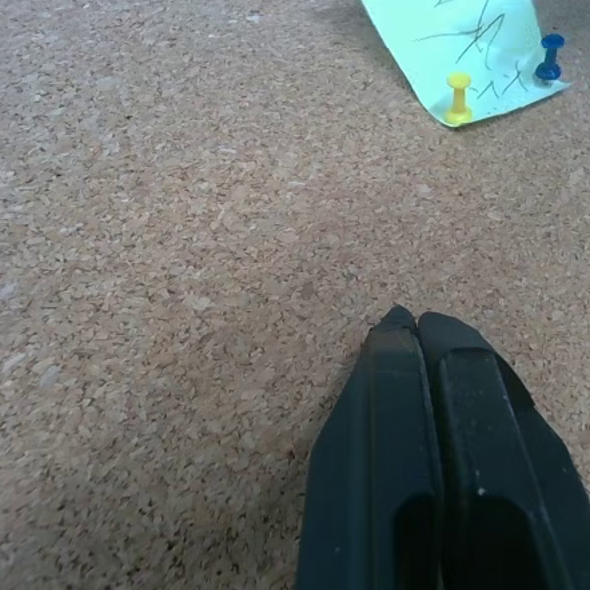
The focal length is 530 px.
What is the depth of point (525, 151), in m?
0.15
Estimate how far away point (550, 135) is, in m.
0.15
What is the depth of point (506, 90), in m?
0.16
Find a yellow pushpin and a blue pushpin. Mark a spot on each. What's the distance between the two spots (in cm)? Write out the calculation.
Yellow pushpin: pixel (459, 95), depth: about 14.5 cm
Blue pushpin: pixel (551, 56), depth: about 16.3 cm
Difference across the image: about 3.7 cm
Depth difference = 16.3 - 14.5 = 1.8 cm
Straight-line distance = sqrt(difference across the image^2 + depth difference^2) = sqrt(3.7^2 + 1.8^2) = 4.1 cm
